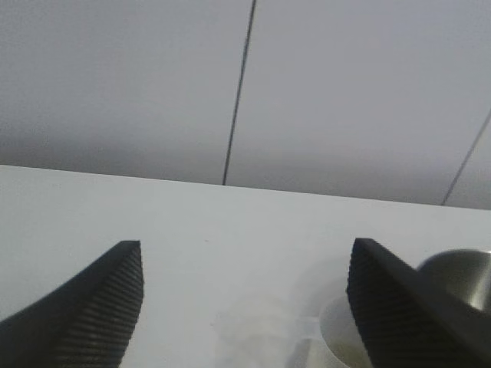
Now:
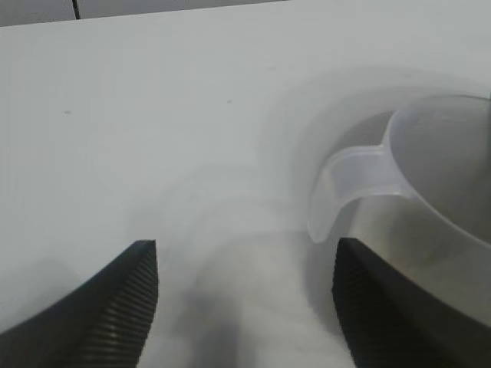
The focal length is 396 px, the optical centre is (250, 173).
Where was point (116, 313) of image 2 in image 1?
on the gripper
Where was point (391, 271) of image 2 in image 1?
on the gripper
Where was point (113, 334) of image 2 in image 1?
on the gripper
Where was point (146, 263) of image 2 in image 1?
on the gripper
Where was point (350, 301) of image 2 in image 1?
on the gripper
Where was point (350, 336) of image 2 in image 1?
on the gripper
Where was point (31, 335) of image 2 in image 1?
on the gripper
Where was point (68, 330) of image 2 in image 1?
on the gripper
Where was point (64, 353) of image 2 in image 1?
on the gripper
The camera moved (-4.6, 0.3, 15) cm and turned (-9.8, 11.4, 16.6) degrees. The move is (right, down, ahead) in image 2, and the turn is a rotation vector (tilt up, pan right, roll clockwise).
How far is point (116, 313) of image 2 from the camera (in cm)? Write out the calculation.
In image 1: it moves with the camera, so can't triangulate
Depth ≈ 8.9 cm
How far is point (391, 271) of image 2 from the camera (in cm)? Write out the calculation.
In image 1: it moves with the camera, so can't triangulate
Depth ≈ 9.8 cm
